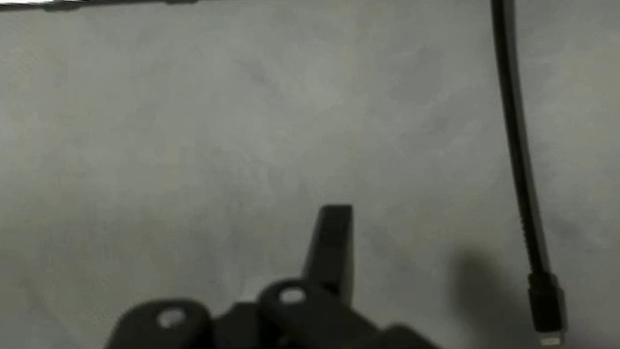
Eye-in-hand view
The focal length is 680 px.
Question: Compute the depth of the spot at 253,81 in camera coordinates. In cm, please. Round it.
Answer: 21 cm or so.

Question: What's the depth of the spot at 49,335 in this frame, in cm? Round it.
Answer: Looks like 24 cm.

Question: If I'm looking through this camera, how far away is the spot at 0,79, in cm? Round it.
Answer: Around 23 cm.

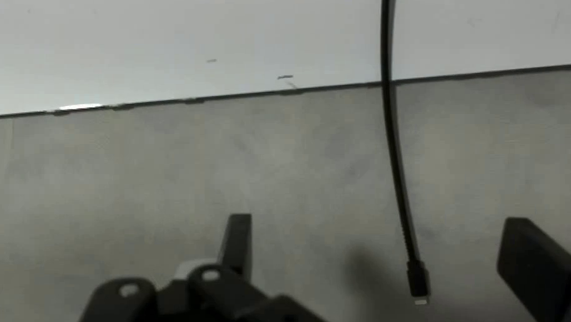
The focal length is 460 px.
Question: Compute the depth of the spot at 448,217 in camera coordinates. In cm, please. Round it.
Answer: 24 cm or so.

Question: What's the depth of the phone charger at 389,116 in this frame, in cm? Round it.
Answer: Looks like 23 cm.

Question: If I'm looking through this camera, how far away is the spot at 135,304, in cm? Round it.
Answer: Around 10 cm.

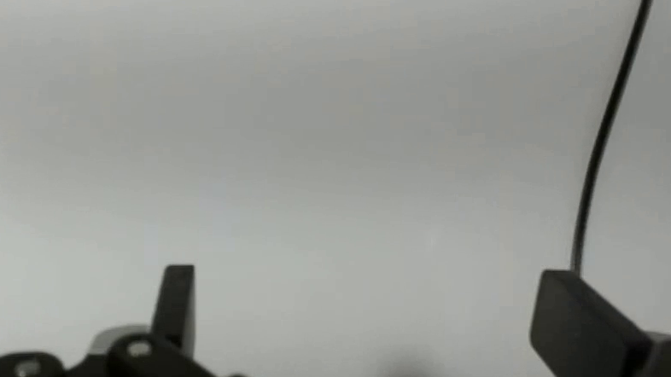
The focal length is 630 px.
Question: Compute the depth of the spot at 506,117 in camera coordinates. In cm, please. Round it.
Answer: 32 cm or so.

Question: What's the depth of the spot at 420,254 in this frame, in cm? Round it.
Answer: Looks like 31 cm.

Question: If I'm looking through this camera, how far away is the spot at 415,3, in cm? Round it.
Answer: Around 33 cm.

